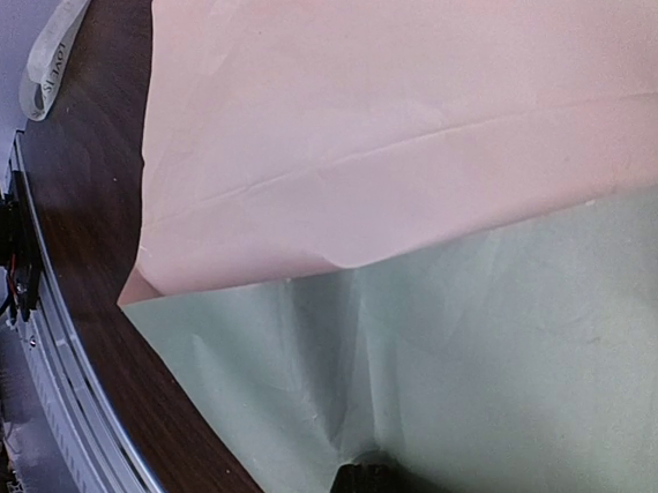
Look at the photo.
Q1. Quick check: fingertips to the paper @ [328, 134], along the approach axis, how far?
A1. 4.6 cm.

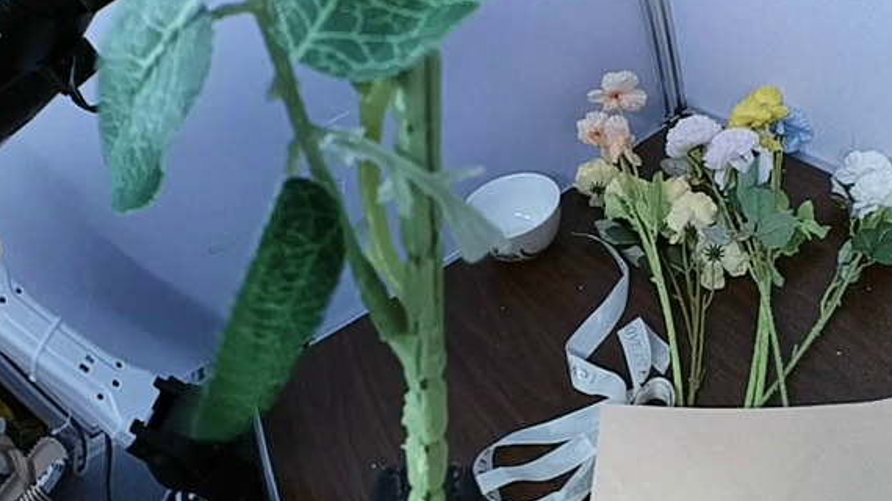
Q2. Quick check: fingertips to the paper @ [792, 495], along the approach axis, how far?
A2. 10.6 cm.

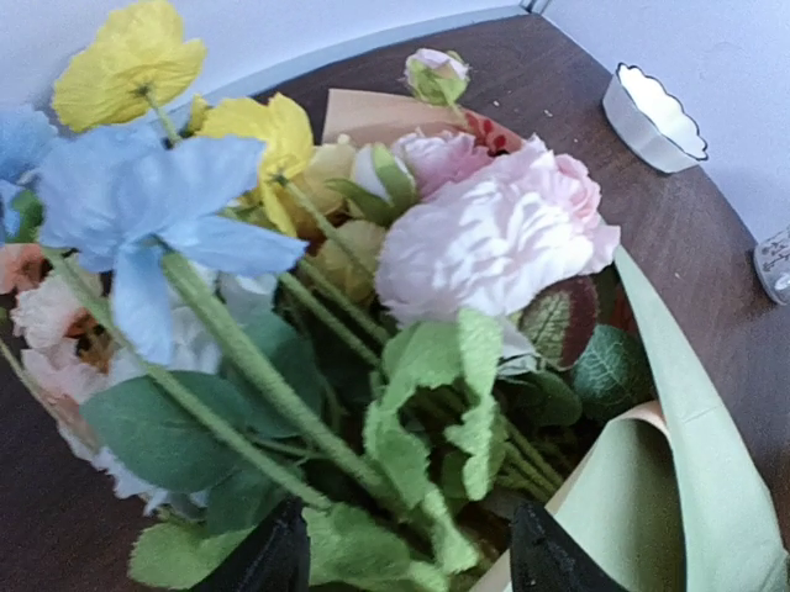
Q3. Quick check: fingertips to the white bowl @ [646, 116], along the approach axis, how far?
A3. 31.0 cm.

